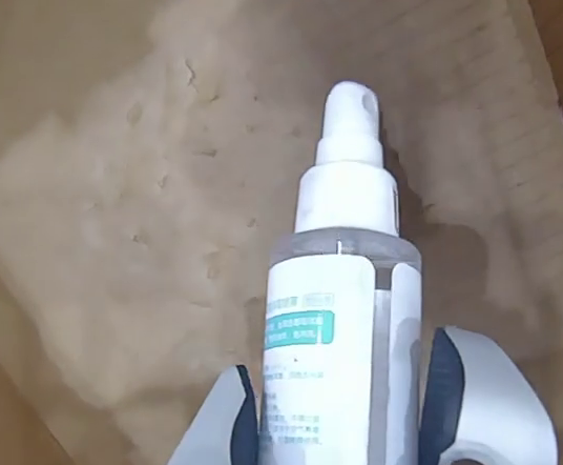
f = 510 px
- Depth estimate for the spot at (137, 429), please.
(1) 42.1 centimeters
(2) 29.3 centimeters
(3) 20.4 centimeters
(4) 60.6 centimeters
- (3)
- Depth estimate for the spot at (184, 92), please.
(1) 8.6 centimeters
(2) 18.1 centimeters
- (2)
- Depth estimate for the spot at (148, 369), please.
(1) 13.1 centimeters
(2) 19.8 centimeters
(3) 30.1 centimeters
- (2)
- Depth estimate for the spot at (113, 418), please.
(1) 13.9 centimeters
(2) 20.6 centimeters
- (2)
